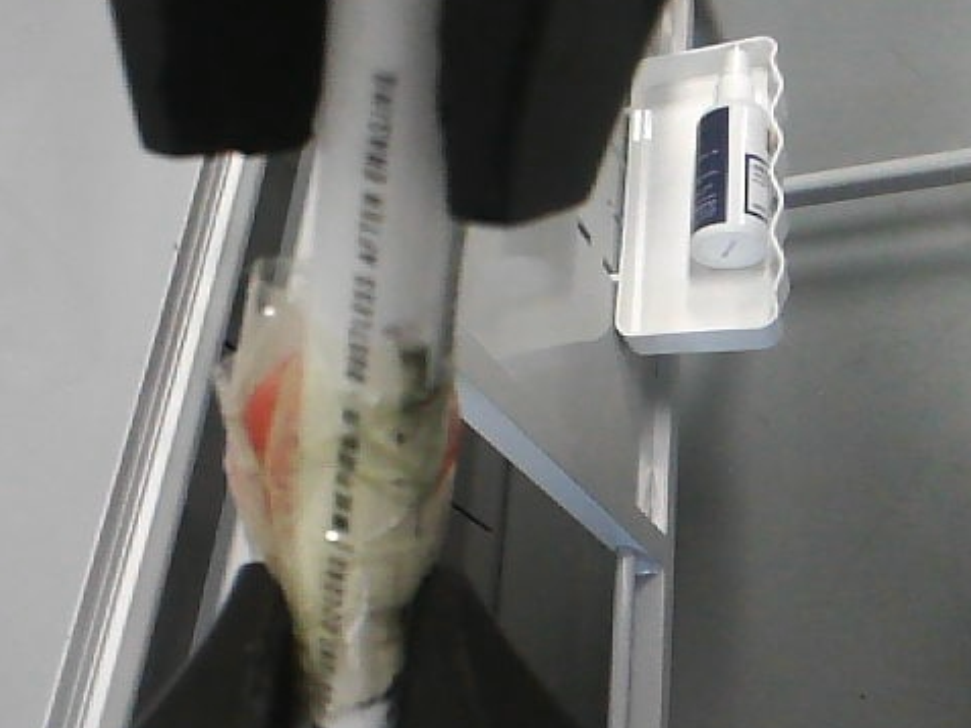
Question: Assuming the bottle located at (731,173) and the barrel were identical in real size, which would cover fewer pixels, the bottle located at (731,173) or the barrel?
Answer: The bottle.

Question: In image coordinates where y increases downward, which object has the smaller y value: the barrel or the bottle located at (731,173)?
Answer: The bottle.

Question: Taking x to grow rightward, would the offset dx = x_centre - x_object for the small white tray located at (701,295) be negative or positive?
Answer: Negative.

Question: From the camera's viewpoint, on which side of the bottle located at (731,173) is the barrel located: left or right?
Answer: Left.

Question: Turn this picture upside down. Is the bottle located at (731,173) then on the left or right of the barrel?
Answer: Left.

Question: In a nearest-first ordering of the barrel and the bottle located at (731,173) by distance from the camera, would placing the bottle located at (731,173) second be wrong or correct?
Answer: Correct.

